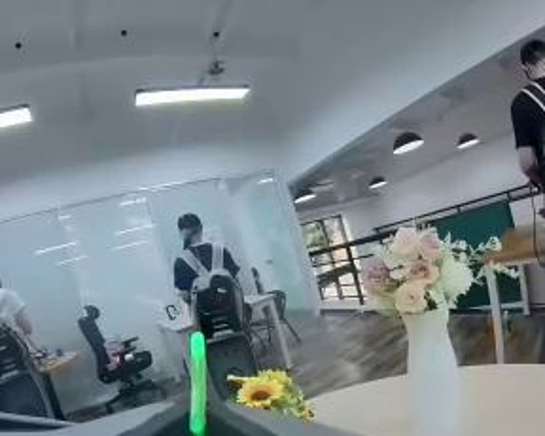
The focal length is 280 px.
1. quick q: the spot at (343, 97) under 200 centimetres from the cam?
Nope
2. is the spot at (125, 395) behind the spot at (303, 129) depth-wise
Nope
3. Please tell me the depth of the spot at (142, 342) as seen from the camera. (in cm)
268 centimetres
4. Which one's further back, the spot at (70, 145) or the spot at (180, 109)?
The spot at (180, 109)
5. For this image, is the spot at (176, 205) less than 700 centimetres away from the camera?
Yep
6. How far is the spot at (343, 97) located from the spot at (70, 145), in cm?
321 centimetres
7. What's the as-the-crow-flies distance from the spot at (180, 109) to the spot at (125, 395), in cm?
355 centimetres
